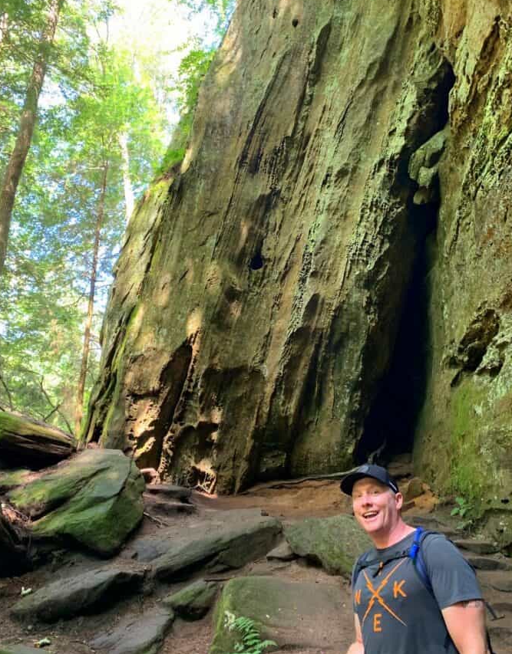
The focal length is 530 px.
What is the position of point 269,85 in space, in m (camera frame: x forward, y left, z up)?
(12.09, -0.30, 5.53)

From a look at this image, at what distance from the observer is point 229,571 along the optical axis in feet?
20.1

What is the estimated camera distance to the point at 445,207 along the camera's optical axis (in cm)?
933

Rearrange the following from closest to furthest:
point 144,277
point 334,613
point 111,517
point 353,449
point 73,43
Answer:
1. point 334,613
2. point 111,517
3. point 353,449
4. point 144,277
5. point 73,43

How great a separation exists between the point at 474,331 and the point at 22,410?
13.6 m

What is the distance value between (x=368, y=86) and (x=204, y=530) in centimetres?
903

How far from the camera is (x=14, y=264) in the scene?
1747 centimetres

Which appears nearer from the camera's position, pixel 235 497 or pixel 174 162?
pixel 235 497

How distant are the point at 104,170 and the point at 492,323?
56.6 feet

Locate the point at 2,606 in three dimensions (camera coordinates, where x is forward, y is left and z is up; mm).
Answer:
(5580, 2641, -2920)

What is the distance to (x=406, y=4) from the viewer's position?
1089 centimetres

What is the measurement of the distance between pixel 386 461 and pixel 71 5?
16.6 meters

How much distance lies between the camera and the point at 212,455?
1057cm

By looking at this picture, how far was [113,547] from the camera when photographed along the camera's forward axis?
257 inches

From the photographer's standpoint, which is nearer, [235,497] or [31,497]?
[31,497]

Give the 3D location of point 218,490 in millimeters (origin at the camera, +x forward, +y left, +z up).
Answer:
(10222, 719, -3127)

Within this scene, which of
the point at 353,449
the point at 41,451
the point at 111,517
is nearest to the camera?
the point at 111,517

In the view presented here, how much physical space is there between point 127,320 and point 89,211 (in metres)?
10.8

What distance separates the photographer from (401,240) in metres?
10.1

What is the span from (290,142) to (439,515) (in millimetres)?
8187

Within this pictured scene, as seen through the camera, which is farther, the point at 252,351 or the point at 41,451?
the point at 252,351

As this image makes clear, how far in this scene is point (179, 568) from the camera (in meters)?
6.07

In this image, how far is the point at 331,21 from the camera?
39.6 feet
